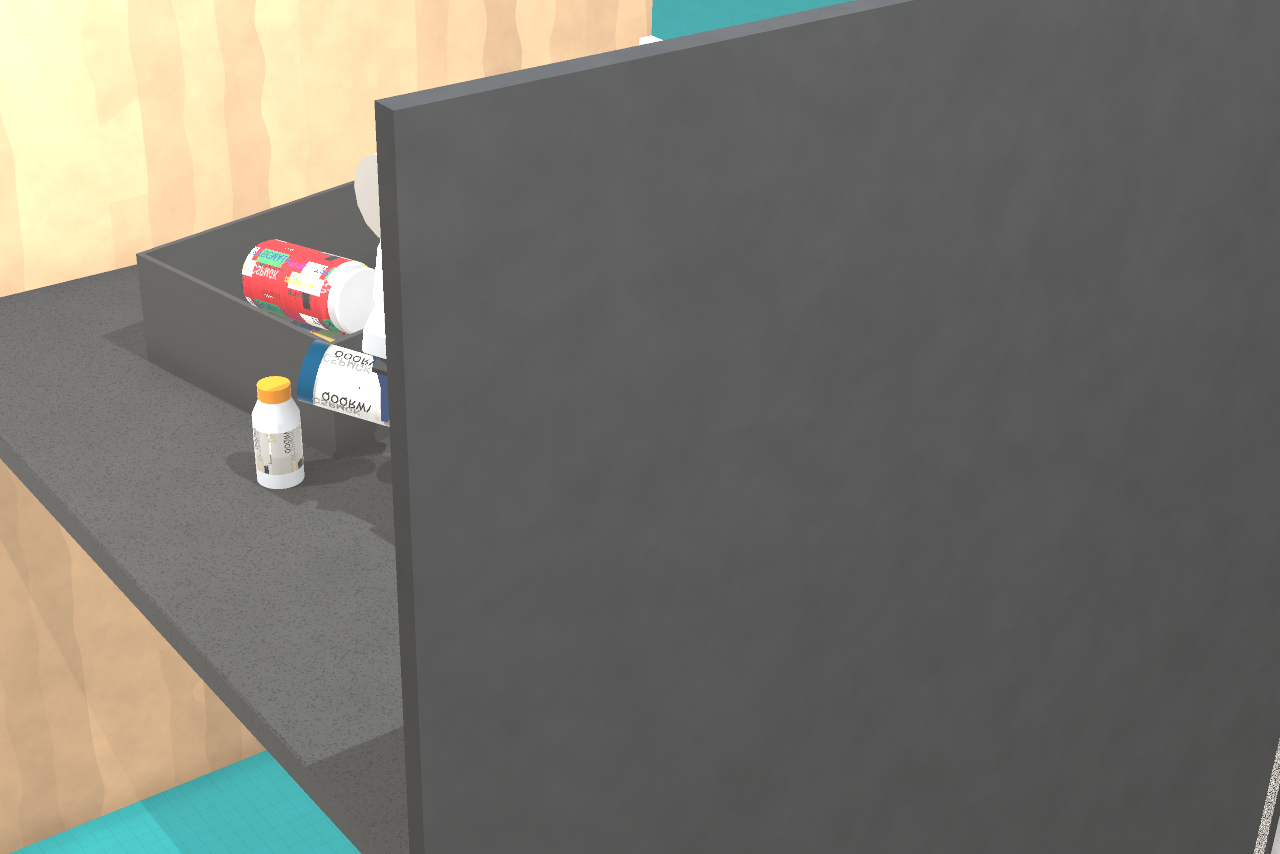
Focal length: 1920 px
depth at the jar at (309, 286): 183 cm.
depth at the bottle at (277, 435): 174 cm.
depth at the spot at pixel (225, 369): 189 cm.
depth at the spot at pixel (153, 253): 194 cm.
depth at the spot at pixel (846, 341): 131 cm.
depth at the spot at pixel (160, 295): 193 cm.
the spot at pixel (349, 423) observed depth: 181 cm.
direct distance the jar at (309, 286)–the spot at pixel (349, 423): 14 cm.
